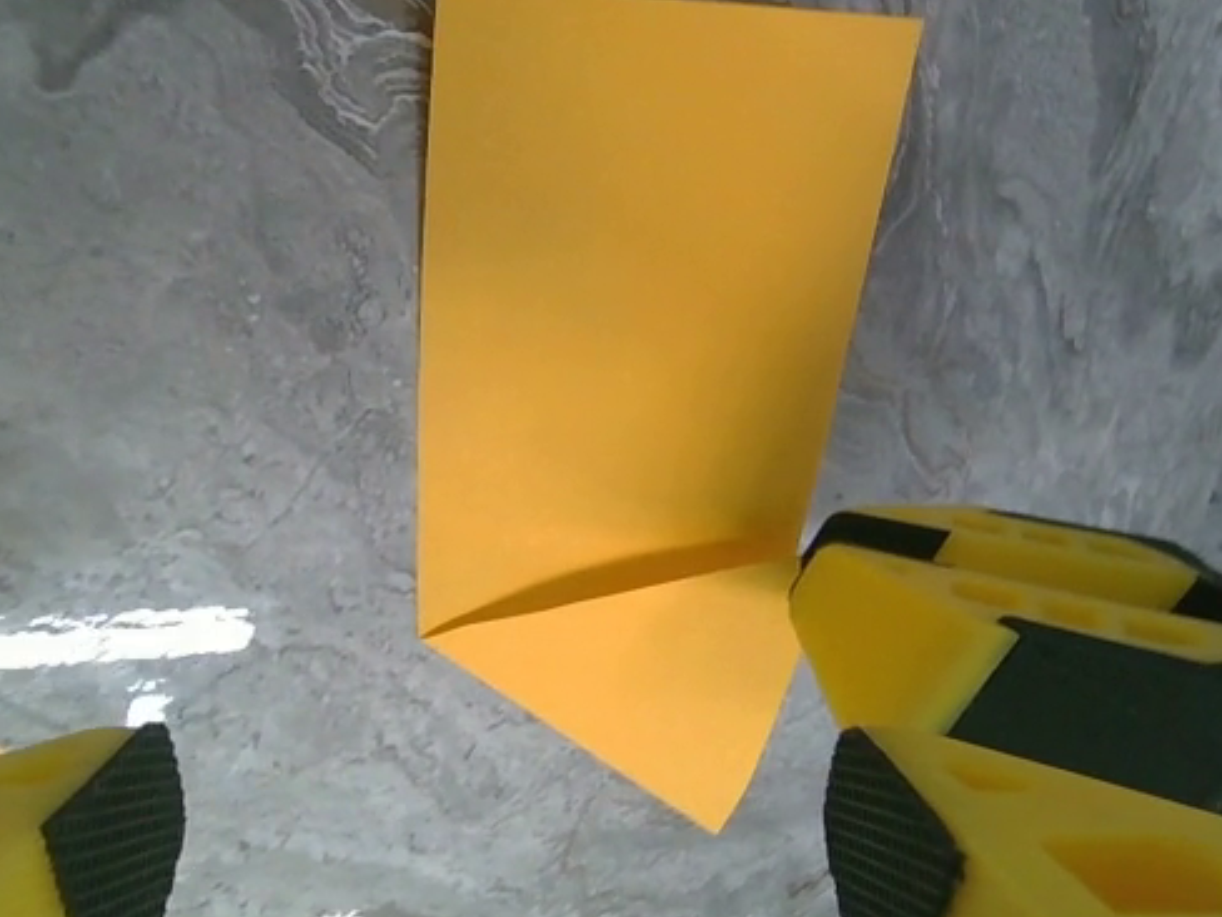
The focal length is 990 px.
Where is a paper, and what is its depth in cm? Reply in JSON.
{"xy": [657, 169], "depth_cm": 15.5}
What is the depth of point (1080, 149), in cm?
29.1
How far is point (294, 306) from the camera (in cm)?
12.4
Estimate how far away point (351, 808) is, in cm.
15.8
